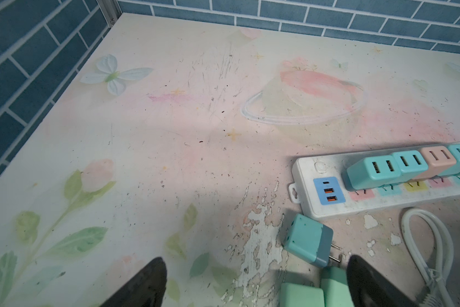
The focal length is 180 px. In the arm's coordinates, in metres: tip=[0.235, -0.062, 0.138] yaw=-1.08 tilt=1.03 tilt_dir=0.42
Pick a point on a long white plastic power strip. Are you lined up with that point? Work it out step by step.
Long white plastic power strip: pixel (398, 197)
Where the gripper would land, going straight down: (237, 275)
Gap right in the picture: about 0.210 m
Gap up in the picture: about 0.082 m
Picture right, in the arm's axes = (cos(yaw), sin(yaw)) = (cos(-1.08), sin(-1.08)) = (0.471, -0.882)
Picture up, in the arm's axes = (-sin(yaw), cos(yaw)) = (0.882, 0.471)
Move = gap right * picture right + gap up * picture up = 0.210 * (0.471, -0.882) + 0.082 * (0.882, 0.471) = (0.171, -0.147) m
Goal = tip + move = (0.235, -0.062) + (0.171, -0.147) = (0.406, -0.209) m
Distance to move = sqrt(0.171^2 + (-0.147)^2) = 0.225 m
Lined up (within 0.02 m)? 0.225 >= 0.02, so no
